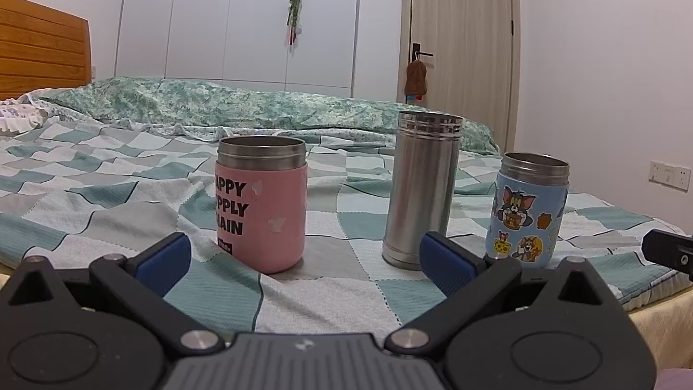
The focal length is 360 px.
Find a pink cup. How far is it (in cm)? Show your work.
Location: (260, 171)
Edges: (216, 204), (306, 204)
Apparent size = 306 - 216 = 90 px
True size ≈ 7.7 cm
Depth = focal length · true size / apparent size = 360 · 7.7 / 90 = 30.8 cm
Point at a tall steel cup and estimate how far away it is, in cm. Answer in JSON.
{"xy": [426, 136], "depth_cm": 30.7}
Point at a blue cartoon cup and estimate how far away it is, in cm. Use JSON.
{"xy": [530, 186], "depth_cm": 29.5}
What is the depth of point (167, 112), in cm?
121.0
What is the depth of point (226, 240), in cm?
30.1
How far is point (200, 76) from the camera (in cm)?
234.6
